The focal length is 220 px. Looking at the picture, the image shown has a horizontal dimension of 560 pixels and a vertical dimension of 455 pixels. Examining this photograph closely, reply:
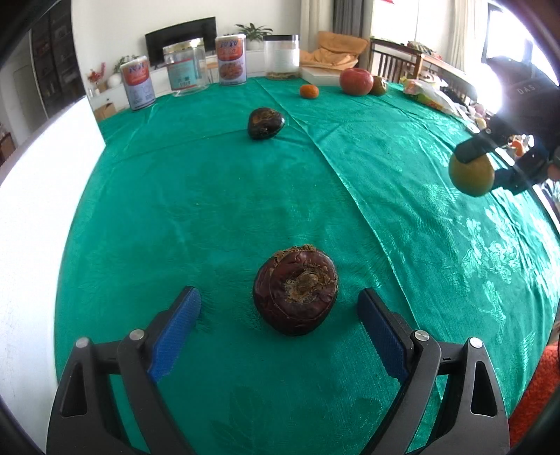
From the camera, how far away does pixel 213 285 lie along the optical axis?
0.120 meters

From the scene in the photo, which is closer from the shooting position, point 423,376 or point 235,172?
point 423,376

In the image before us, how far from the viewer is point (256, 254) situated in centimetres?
13.3

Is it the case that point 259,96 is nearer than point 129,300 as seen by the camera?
No

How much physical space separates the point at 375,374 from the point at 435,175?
21.6 cm

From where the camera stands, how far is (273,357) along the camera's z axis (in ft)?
0.315

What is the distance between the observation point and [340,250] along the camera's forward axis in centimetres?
13.4

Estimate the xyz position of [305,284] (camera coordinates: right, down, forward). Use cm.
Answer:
(1.3, 2.4, 9.7)

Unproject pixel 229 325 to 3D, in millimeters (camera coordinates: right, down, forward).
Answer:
(-25, 50, 106)

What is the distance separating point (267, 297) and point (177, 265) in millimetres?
68

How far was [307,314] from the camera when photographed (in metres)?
0.092

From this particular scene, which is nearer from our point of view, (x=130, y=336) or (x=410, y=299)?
(x=130, y=336)

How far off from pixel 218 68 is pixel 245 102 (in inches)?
6.65

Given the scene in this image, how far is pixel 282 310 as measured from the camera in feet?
0.306

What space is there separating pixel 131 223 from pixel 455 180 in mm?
276

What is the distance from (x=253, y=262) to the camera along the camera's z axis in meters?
0.130

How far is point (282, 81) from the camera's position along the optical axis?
393 mm

